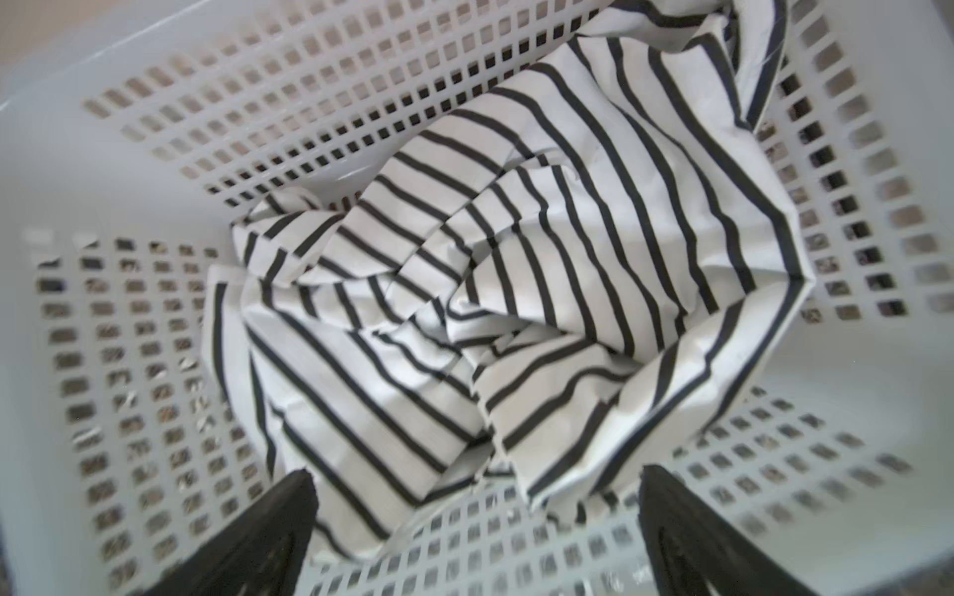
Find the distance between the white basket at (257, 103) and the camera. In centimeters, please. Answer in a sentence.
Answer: In this image, the depth of the white basket at (257, 103) is roughly 16.4 centimetres.
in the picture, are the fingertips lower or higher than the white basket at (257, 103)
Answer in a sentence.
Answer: The fingertips are lower in the picture.
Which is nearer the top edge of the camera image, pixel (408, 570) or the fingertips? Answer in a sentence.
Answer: The fingertips are nearer the top of the camera image than pixel (408, 570).
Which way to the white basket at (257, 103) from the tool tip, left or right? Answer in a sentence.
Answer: Measured against the claw, the white basket at (257, 103) lies left.
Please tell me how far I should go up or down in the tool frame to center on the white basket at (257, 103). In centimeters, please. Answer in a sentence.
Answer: In the tool frame, the up-or-down offset from the tool line to the white basket at (257, 103) is 9.4 centimetres up.
